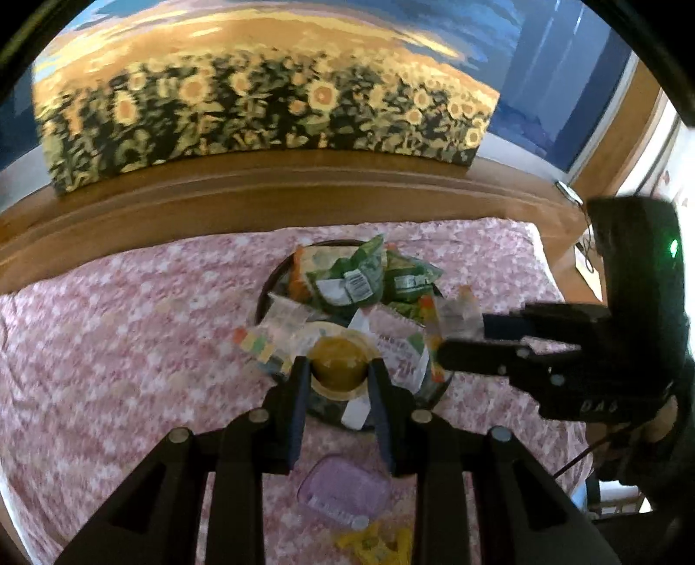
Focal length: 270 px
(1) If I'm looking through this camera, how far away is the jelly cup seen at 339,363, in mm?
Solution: 118 mm
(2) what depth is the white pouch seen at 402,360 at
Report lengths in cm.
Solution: 18.7 cm
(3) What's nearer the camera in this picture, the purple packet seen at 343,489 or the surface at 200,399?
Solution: the purple packet seen at 343,489
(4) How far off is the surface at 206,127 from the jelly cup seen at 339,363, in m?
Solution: 0.215 m
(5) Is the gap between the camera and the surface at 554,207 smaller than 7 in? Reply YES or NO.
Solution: NO
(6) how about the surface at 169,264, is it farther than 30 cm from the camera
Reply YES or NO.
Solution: NO
